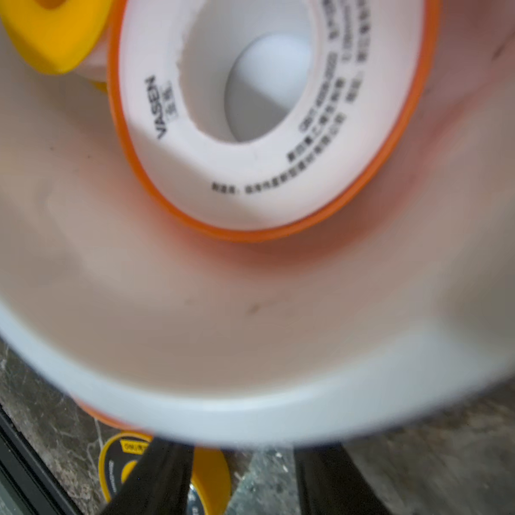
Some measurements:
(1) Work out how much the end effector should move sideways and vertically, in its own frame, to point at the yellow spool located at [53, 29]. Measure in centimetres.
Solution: 5.4 centimetres to the left; 10.5 centimetres up.
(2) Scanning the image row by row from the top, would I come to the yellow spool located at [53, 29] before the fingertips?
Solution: Yes.
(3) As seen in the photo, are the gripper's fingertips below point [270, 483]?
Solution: No.
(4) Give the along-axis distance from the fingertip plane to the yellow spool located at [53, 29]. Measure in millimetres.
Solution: About 36 millimetres.
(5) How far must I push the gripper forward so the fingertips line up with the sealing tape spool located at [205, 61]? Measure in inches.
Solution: About 0.8 inches.
